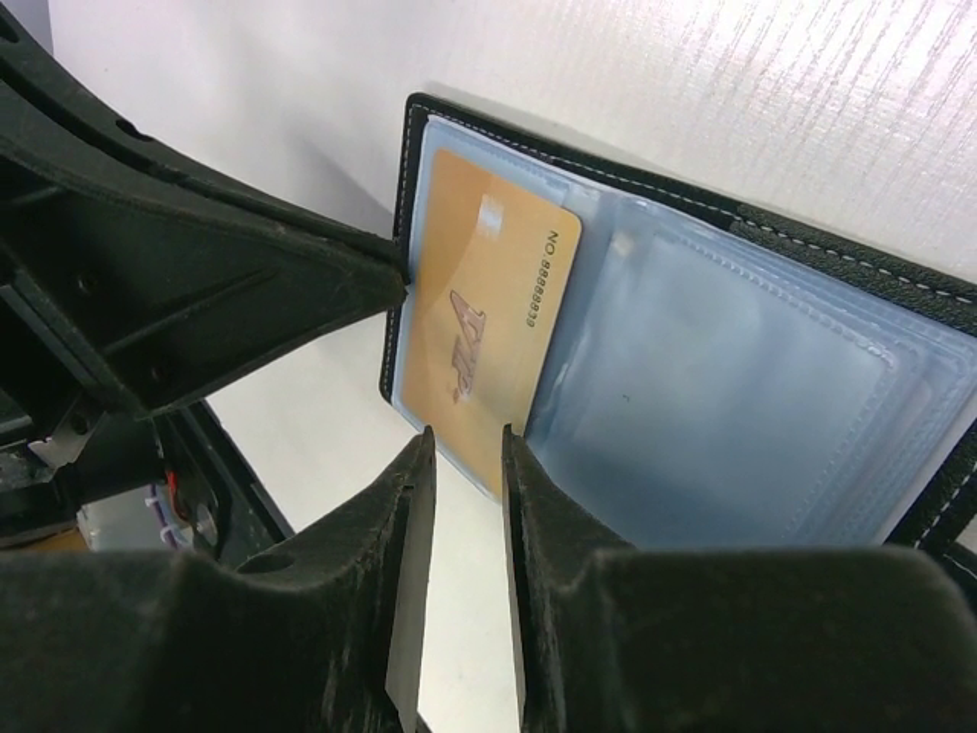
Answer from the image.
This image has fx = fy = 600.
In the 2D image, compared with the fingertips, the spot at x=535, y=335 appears higher.
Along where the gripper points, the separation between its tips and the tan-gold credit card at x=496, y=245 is 0.042m.
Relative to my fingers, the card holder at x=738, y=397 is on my right.
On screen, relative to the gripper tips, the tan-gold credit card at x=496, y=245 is higher.
